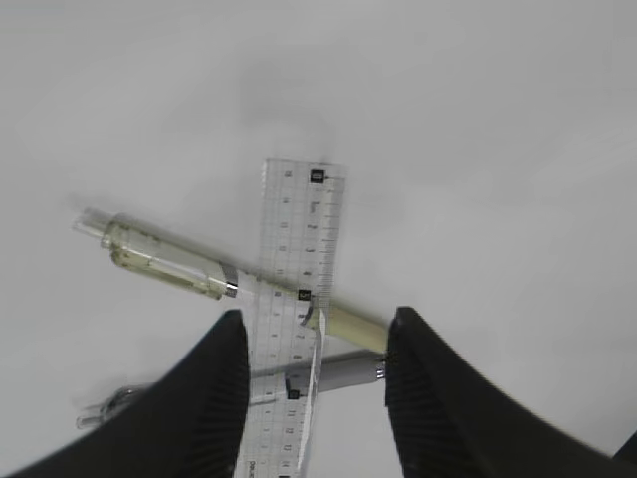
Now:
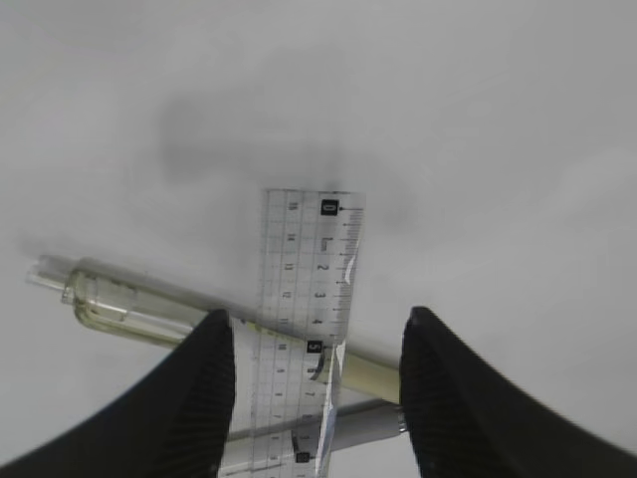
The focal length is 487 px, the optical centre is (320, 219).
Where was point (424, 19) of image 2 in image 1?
[395, 24]
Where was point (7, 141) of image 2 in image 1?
[64, 114]
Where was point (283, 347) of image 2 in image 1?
[278, 294]
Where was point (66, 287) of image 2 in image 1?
[104, 234]
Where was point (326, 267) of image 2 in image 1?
[315, 226]
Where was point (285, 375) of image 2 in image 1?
[279, 319]
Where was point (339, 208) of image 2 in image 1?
[325, 177]
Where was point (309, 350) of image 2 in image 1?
[299, 297]
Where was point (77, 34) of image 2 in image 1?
[122, 31]
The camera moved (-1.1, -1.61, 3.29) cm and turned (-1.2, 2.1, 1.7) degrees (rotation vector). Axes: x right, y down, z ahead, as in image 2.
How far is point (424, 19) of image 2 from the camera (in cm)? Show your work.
Match in image 1: (395, 24)
Lens distortion: small
With the camera's turn undone = (395, 24) rotated by (1.2, -2.1, -1.7) degrees = (371, 11)
Shift in x = 371 - 424 = -53 px
Pixels from centre = 371 - 320 = 51 px
Depth = (focal length * move right - pixels from centre * move ahead) / shift = (487 * (-1.1) - 51 * 3.29) / (-53) = (-535.7 - 167.79) / (-53) = -703.49 / (-53) = 13.3 cm
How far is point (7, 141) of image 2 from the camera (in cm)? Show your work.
Match in image 1: (64, 114)
Lens distortion: small
With the camera's turn undone = (64, 114) rotated by (1.2, -2.1, -1.7) degrees = (36, 109)
Shift in y = 109 - 141 = -32 px
Pixels from centre = 109 - 219 = -110 px
Depth = (focal length * move down - pixels from centre * move ahead) / shift = (487 * (-1.61) - (-110) * 3.29) / (-32) = (-784.07 - (-361.9)) / (-32) = -422.17 / (-32) = 13.2 cm
